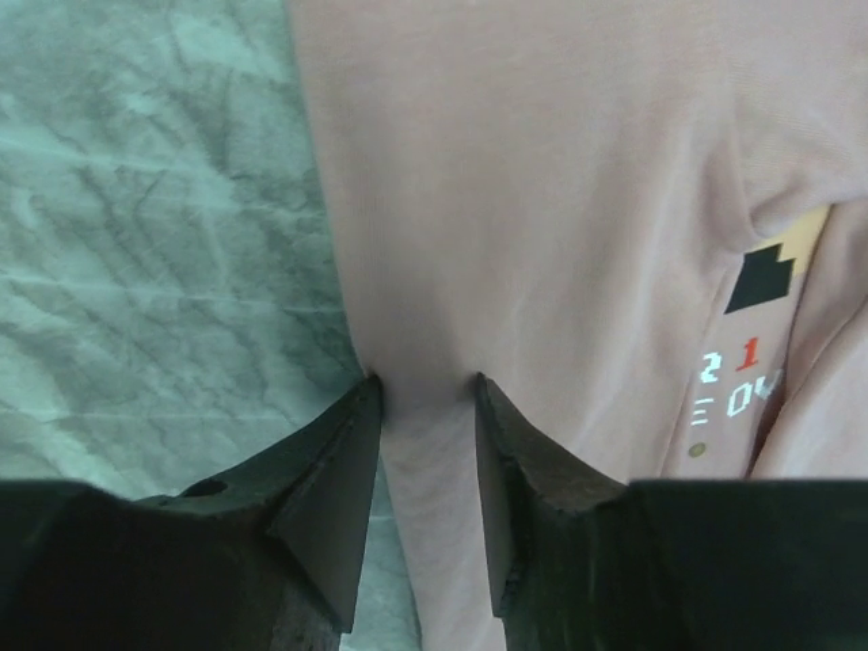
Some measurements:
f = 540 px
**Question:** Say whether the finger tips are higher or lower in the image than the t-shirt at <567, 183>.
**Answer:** lower

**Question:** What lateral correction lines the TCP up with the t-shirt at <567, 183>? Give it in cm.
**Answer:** 3.5cm to the right

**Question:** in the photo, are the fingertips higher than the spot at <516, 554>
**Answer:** yes

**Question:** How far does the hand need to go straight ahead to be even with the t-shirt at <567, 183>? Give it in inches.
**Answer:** 1.2in

